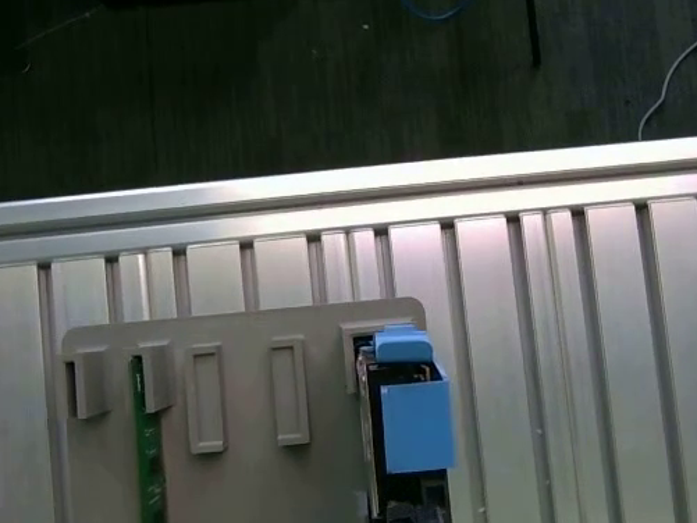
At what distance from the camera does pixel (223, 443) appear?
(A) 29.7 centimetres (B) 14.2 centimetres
A
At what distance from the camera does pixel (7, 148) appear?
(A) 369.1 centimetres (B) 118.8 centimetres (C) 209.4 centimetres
B
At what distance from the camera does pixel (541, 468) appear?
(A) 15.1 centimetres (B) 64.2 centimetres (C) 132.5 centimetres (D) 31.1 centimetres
D
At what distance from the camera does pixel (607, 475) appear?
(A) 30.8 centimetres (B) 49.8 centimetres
A
